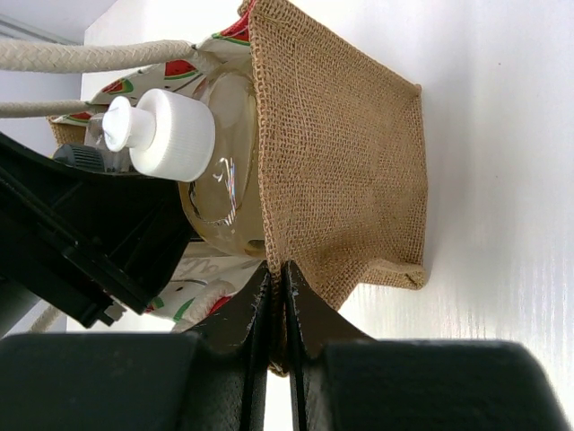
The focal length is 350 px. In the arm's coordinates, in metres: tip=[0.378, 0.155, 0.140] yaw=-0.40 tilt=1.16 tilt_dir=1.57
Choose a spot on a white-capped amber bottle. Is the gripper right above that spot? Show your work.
White-capped amber bottle: pixel (223, 183)
Going straight down, the gripper lands at: (399, 266)
Offset right in the image ≈ -0.003 m
Offset up in the image ≈ 0.031 m
Image right, in the arm's axes = (cos(yaw), sin(yaw)) = (cos(-0.40), sin(-0.40)) = (0.921, -0.389)
Image up, in the arm's axes = (-sin(yaw), cos(yaw)) = (0.389, 0.921)
Move = offset right * image right + offset up * image up = -0.003 * (0.921, -0.389) + 0.031 * (0.389, 0.921) = (0.009, 0.030) m
Goal = tip + move = (0.378, 0.155) + (0.009, 0.030) = (0.387, 0.185) m
Length of the move = sqrt(0.009^2 + 0.030^2) = 0.031 m
Lined up (within 0.02 m)? 0.031 >= 0.02, so no
